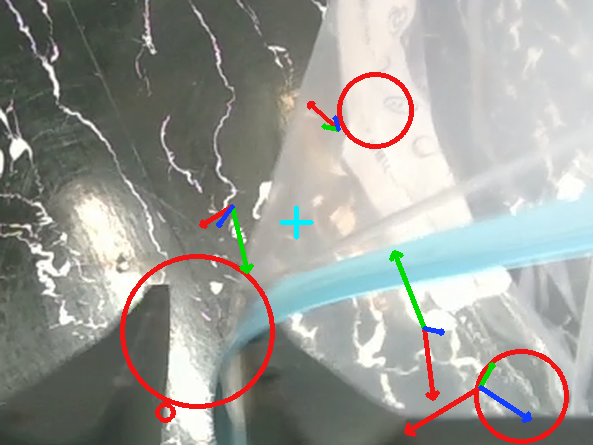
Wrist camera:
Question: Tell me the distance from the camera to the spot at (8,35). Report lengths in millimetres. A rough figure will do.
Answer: 269mm

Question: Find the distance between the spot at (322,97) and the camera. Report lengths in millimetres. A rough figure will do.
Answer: 338mm

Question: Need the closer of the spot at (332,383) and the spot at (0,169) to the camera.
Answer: the spot at (332,383)

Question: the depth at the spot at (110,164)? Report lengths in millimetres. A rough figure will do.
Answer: 293mm

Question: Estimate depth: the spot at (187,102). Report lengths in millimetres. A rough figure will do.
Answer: 308mm

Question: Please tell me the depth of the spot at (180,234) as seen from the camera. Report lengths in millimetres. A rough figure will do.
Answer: 312mm

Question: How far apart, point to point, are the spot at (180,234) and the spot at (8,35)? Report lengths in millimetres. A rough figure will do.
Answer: 121mm

